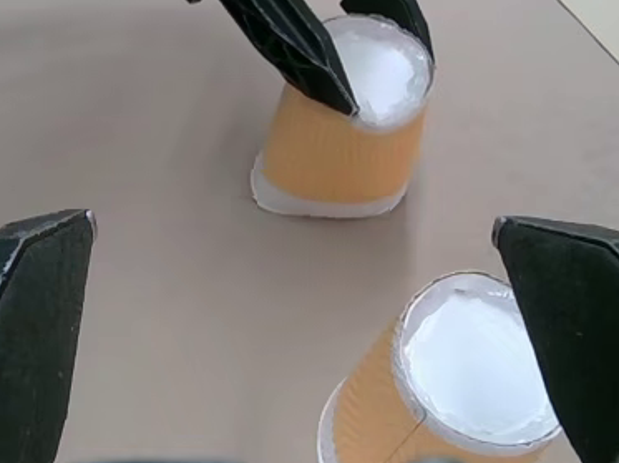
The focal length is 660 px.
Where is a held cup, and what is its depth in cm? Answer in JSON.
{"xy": [349, 138], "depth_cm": 26.5}
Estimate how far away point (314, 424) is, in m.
0.240
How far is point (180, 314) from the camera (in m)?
0.266
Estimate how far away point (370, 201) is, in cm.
29.7
